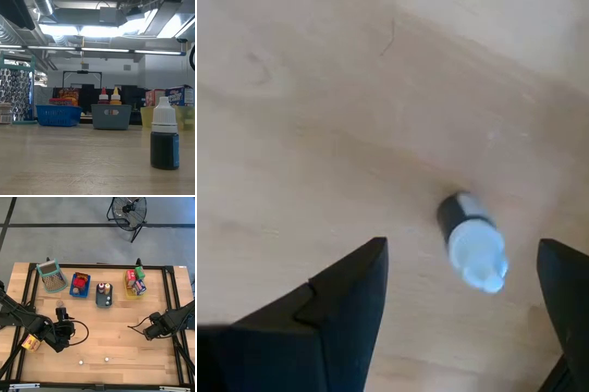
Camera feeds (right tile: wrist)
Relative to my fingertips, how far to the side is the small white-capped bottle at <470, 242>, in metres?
right: 0.001 m
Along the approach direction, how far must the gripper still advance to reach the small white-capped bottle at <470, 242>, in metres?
0.005 m
